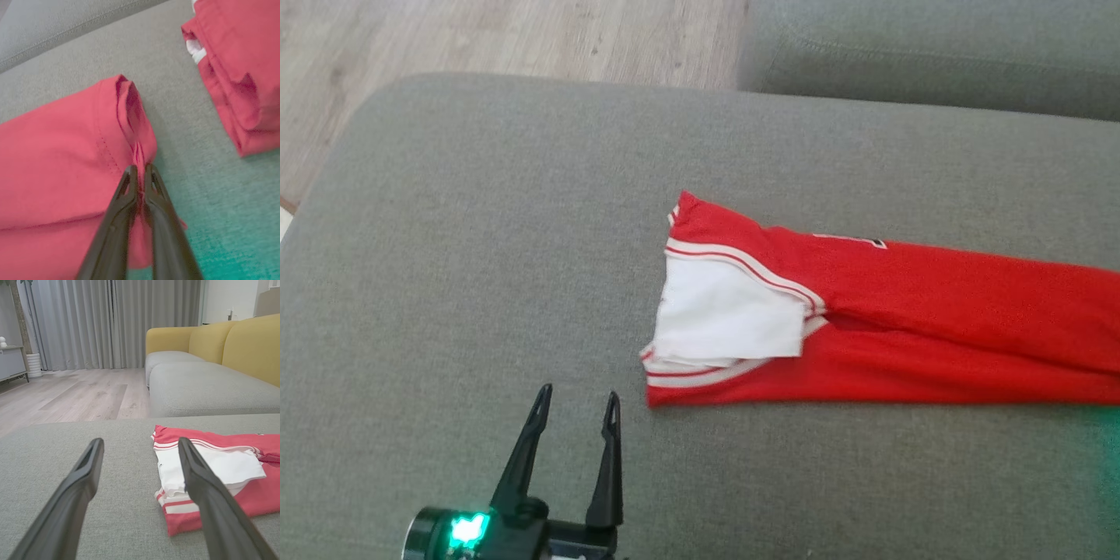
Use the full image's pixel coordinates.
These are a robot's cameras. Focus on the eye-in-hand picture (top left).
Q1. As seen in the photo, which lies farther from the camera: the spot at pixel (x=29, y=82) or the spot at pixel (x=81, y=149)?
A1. the spot at pixel (x=29, y=82)

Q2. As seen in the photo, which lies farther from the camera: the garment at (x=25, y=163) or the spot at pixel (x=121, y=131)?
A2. the garment at (x=25, y=163)

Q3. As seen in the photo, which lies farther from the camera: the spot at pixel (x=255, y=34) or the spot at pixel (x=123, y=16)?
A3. the spot at pixel (x=123, y=16)

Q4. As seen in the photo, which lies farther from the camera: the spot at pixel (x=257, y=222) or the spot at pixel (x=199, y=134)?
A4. the spot at pixel (x=199, y=134)

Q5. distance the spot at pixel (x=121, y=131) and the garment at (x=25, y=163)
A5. 0.078 meters

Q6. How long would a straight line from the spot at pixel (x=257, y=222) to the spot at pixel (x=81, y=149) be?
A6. 0.108 meters

